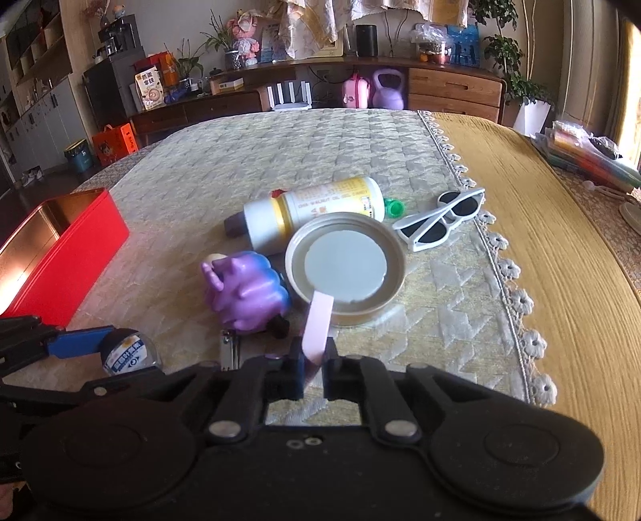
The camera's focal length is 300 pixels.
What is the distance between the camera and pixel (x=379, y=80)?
Around 1354 mm
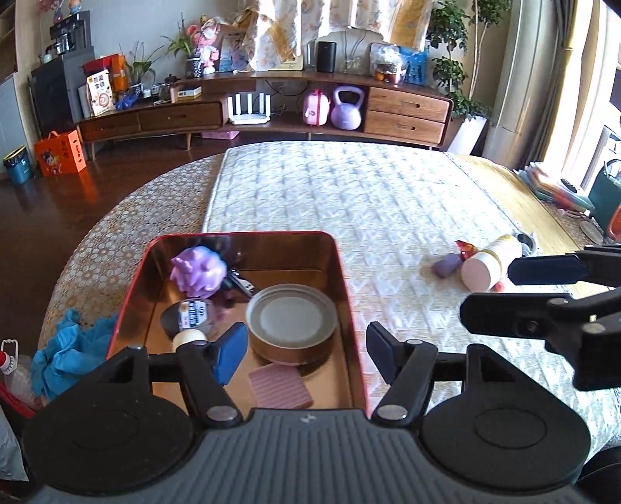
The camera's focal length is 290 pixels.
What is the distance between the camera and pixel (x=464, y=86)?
Around 1431 mm
